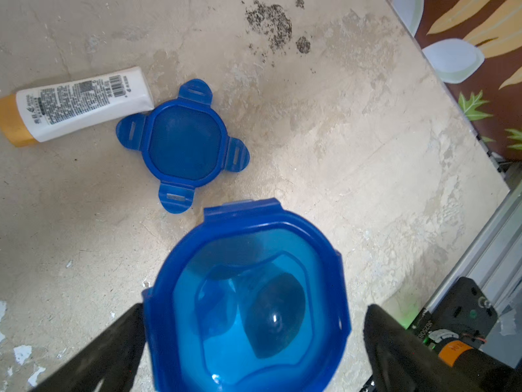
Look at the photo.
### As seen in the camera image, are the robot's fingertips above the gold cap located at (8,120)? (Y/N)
N.

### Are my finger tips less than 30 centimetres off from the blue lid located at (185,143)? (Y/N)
Y

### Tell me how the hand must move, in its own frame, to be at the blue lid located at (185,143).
It's 7 centimetres to the left, 3 centimetres up and 16 centimetres forward.

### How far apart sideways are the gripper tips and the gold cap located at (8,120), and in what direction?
Roughly 20 centimetres to the left.

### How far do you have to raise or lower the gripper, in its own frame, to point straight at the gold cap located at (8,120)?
Shift 6 centimetres up to line up.

